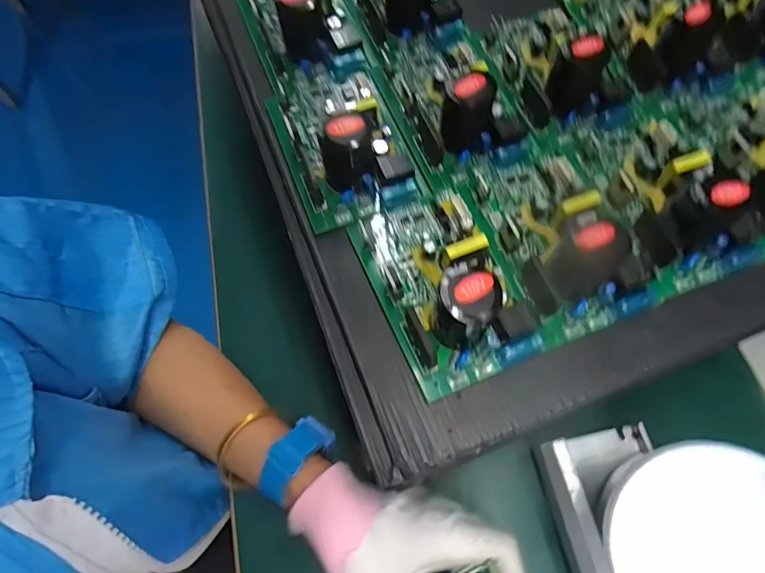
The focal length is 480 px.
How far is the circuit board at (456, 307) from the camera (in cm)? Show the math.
Endpoints: (409, 204), (492, 375)
Physical size ≈ 9.8 cm
Size in pixels = √((492 − 409)² + (375 − 204)²) = 190 px
Distance = focal length × physical size ÷ size in pixels = 480 × 9.8 ÷ 190 = 24.8 cm
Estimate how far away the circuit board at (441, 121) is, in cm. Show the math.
Endpoints: (389, 37), (465, 176)
Physical size ≈ 9.7 cm
Size in pixels = √((465 − 389)² + (176 − 37)²) = 158 px
Distance = focal length × physical size ÷ size in pixels = 480 × 9.7 ÷ 158 = 29.5 cm
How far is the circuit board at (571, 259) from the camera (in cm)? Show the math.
Endpoints: (527, 161), (571, 339)
Physical size ≈ 9.8 cm
Size in pixels = √((571 − 527)² + (339 − 161)²) = 183 px
Distance = focal length × physical size ÷ size in pixels = 480 × 9.8 ÷ 183 = 25.7 cm
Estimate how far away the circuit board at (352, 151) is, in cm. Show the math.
Endpoints: (295, 70), (353, 222)
Physical size ≈ 9.8 cm
Size in pixels = √((353 − 295)² + (222 − 70)²) = 163 px
Distance = focal length × physical size ÷ size in pixels = 480 × 9.8 ÷ 163 = 28.9 cm
